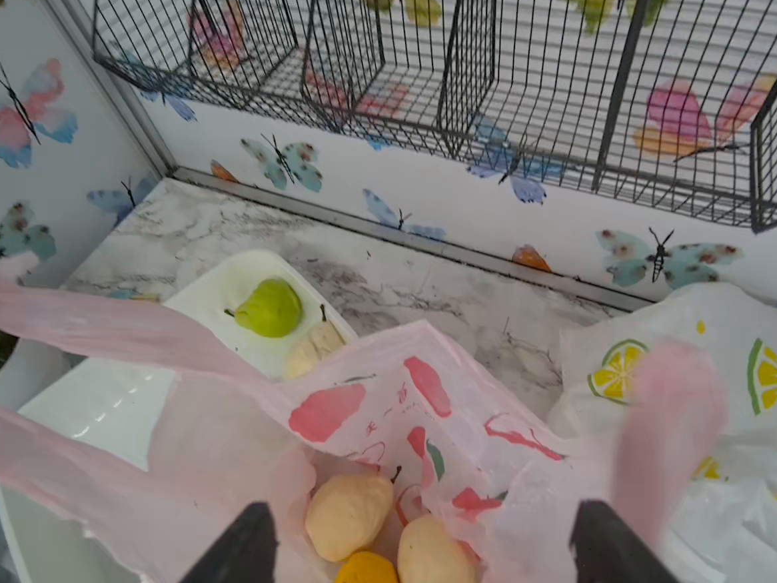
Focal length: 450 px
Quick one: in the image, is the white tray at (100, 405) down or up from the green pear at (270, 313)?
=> Down
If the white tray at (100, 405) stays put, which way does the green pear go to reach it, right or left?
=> Left
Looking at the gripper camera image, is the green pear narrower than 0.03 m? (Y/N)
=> N
